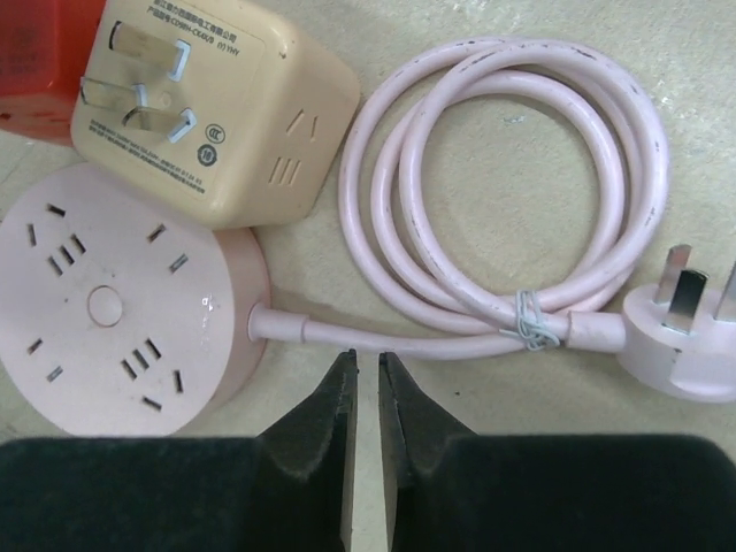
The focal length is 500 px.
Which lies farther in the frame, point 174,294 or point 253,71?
point 174,294

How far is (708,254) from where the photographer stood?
6.03 inches

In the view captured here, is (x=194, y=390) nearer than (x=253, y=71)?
No

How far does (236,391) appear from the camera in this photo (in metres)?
0.184

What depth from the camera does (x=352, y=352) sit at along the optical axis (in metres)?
0.170

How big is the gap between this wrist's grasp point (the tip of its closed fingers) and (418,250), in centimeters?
4.4

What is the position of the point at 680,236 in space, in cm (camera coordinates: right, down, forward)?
(9.8, -1.2, 15.5)

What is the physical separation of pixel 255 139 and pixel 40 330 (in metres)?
0.119

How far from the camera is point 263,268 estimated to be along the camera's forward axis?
182 mm

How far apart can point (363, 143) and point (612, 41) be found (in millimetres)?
85

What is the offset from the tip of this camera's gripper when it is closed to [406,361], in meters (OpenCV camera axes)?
(0.014, 0.002, 0.030)

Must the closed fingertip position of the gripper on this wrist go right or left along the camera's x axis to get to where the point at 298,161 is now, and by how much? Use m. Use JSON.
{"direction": "left", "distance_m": 0.021}

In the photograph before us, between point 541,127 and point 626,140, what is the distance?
0.026 meters

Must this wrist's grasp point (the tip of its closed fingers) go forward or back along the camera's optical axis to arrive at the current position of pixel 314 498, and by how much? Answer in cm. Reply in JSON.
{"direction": "back", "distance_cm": 9.4}

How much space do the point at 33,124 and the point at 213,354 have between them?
0.090 m

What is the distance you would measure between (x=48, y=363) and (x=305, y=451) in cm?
14.8

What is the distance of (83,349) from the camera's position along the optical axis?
177 mm

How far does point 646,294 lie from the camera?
14.6 centimetres

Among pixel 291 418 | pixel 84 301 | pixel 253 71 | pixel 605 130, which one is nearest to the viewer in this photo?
pixel 291 418

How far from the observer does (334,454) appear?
0.264 ft

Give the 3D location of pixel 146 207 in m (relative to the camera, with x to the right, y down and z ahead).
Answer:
(-0.073, -0.023, 0.166)

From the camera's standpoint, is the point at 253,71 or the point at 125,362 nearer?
the point at 253,71

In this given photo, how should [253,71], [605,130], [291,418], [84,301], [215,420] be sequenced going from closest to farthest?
[291,418], [253,71], [605,130], [84,301], [215,420]

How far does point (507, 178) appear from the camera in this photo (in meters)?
0.167

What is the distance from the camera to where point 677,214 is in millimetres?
155

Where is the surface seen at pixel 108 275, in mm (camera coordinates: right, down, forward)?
(-89, 0, 172)

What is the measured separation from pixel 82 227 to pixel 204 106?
79 millimetres
